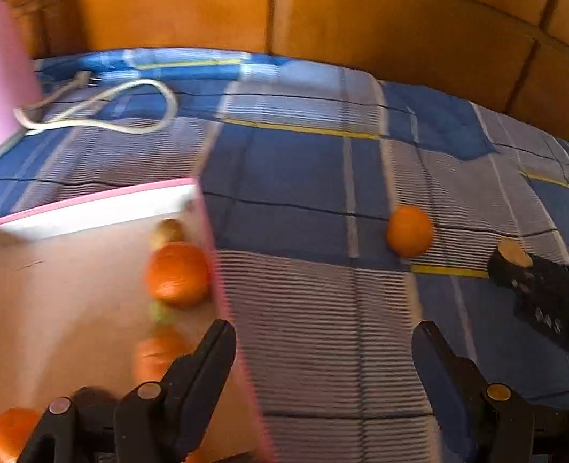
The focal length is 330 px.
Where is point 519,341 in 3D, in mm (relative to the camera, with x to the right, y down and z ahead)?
(170, 82, 186)

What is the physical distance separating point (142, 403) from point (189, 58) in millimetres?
444

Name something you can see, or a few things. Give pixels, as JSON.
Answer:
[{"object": "box", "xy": [213, 251]}]

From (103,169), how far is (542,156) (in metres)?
0.535

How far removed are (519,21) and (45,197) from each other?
2.044ft

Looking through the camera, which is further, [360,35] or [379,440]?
[360,35]

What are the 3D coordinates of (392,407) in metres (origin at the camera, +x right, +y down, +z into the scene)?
(0.058, 0.099, 0.158)

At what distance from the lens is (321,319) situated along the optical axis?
0.195m

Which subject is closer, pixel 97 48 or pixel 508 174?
pixel 508 174

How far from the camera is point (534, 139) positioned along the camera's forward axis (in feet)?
1.208

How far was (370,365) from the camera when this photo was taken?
176 millimetres

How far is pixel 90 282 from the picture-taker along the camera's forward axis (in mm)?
192

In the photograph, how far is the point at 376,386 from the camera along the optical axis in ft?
0.547

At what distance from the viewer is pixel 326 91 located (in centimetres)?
36.1

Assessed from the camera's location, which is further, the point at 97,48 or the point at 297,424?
the point at 97,48

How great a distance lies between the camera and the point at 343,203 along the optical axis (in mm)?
265

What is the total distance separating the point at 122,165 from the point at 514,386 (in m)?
0.363

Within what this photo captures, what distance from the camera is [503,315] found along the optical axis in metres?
0.201
